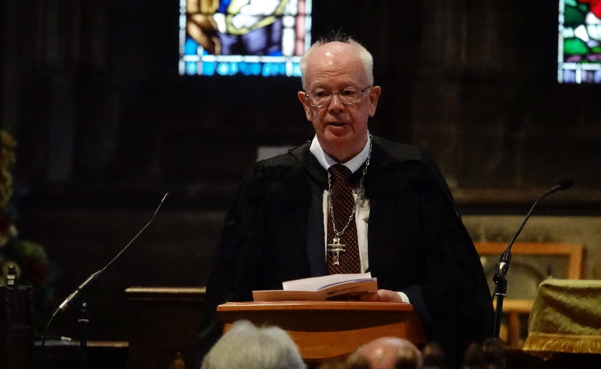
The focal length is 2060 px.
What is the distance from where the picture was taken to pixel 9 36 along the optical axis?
717 inches

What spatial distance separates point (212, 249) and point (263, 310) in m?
11.3

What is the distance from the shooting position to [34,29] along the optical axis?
725 inches

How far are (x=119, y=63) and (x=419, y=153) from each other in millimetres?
9855

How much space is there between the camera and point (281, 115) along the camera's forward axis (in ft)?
60.8

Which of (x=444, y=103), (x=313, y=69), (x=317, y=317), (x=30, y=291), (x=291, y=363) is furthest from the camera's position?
(x=444, y=103)

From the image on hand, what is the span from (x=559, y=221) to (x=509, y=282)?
1021 millimetres

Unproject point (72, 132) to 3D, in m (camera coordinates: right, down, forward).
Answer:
(-2.06, -0.47, 18.58)

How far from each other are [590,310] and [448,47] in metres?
6.95

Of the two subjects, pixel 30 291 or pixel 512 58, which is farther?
pixel 512 58

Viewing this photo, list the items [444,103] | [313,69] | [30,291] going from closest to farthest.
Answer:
1. [313,69]
2. [30,291]
3. [444,103]

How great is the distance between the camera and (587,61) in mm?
18703

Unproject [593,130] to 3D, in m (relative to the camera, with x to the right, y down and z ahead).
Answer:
(2.60, -0.48, 18.25)

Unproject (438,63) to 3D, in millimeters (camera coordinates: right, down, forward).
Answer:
(1223, -1066, 18172)

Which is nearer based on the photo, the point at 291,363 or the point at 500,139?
the point at 291,363

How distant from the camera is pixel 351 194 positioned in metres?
8.87

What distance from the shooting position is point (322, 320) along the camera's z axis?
23.5ft

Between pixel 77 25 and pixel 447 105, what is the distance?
3.45m

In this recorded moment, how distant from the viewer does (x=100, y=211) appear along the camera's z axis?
59.9 ft

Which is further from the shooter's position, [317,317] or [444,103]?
[444,103]

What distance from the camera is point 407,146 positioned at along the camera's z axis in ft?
30.6

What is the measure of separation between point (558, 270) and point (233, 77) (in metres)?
3.58

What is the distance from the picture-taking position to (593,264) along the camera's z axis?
17484 millimetres
